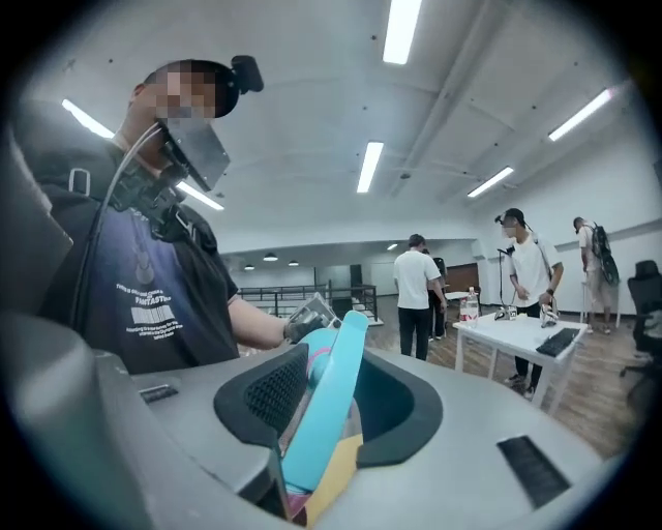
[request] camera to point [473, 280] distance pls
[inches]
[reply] 174 inches
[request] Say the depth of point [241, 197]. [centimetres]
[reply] 428 centimetres
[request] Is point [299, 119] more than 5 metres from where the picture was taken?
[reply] nope
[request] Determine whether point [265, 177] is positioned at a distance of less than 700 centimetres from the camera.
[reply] yep
